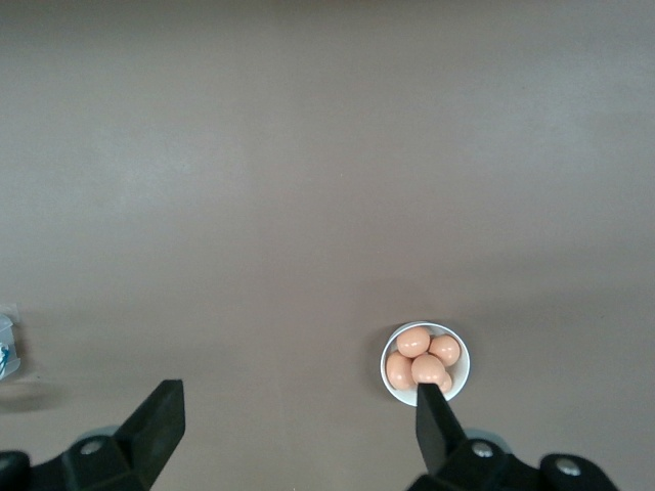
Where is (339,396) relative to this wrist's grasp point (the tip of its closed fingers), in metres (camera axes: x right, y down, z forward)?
(0.025, 0.162, 0.423)

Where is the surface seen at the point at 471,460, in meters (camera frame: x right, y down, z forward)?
(0.036, 0.054, 0.100)

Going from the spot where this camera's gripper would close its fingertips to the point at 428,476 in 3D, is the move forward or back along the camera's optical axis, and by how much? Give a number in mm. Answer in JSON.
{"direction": "back", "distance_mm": 75}

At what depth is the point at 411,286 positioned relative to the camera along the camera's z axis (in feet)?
1.839

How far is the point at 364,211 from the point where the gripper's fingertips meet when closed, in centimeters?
40.4

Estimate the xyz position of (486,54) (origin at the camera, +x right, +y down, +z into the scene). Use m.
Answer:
(0.206, -0.252, 0.515)

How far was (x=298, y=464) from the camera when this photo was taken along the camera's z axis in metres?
0.604

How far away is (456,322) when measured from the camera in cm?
56.6

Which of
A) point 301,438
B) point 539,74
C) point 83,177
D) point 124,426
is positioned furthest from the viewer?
point 301,438

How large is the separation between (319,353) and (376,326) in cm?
9.1

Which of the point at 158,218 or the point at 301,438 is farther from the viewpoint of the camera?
the point at 301,438

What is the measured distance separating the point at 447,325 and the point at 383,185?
0.723 ft

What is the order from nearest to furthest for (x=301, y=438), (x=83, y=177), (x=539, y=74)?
(x=539, y=74), (x=83, y=177), (x=301, y=438)

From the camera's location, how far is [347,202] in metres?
0.547

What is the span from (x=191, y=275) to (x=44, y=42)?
1.215 feet

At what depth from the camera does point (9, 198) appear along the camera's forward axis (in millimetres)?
561

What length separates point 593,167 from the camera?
0.531m

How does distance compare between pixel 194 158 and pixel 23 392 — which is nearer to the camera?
pixel 194 158

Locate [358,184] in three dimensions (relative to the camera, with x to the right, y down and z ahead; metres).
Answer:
(0.040, -0.086, 0.543)

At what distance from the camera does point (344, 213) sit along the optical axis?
549mm

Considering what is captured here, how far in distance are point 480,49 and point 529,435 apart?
1.817 ft

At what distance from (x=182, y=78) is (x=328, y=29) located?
0.673 feet

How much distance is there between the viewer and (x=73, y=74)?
0.534 metres

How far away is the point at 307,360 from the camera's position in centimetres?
58.0

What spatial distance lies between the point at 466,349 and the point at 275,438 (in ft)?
1.029

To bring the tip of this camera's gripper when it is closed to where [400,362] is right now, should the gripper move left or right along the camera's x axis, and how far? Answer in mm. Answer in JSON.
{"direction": "right", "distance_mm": 106}

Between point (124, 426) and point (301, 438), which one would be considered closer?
point (124, 426)
